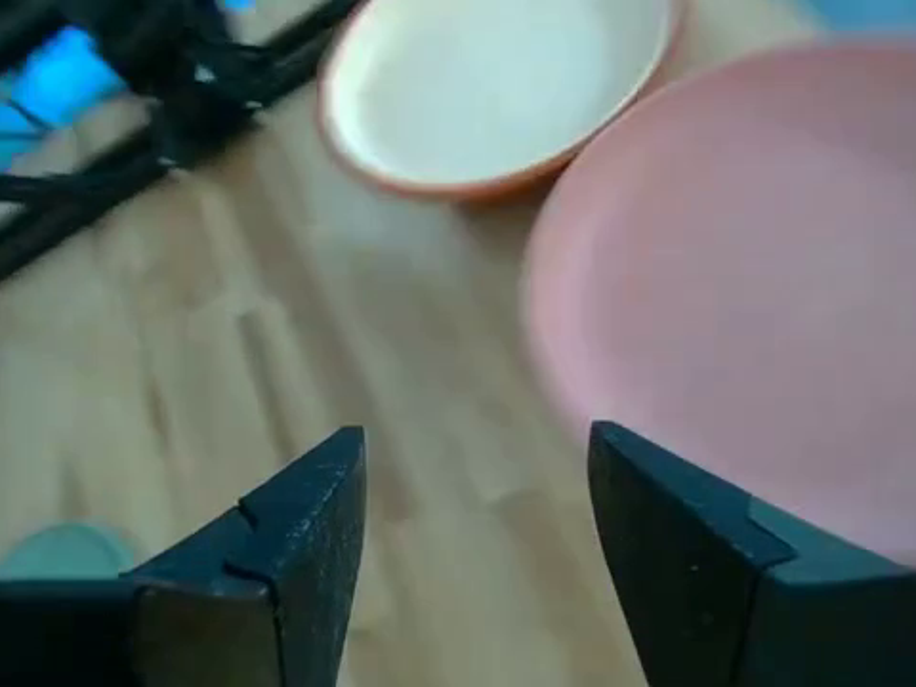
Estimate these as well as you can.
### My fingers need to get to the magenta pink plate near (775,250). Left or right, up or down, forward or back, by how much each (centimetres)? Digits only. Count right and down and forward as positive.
(+13.8, -0.2, +16.0)

